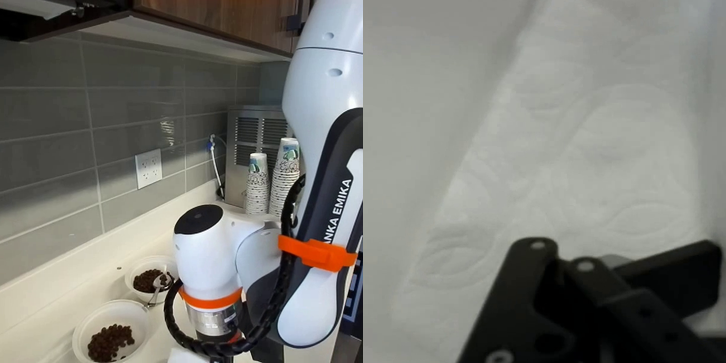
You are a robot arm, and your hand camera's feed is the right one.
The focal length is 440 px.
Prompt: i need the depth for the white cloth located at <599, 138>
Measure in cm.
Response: 15.8 centimetres

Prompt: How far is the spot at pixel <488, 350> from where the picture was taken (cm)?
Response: 8.9 centimetres

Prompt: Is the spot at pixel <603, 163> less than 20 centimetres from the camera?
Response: yes

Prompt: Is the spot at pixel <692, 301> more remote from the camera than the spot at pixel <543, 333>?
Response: yes

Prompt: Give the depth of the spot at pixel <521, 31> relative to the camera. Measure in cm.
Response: 15.7 centimetres

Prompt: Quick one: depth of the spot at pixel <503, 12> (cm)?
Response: 15.8 centimetres

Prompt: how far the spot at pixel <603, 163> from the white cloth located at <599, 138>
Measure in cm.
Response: 1.0 centimetres

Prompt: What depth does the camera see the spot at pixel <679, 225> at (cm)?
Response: 15.2 centimetres

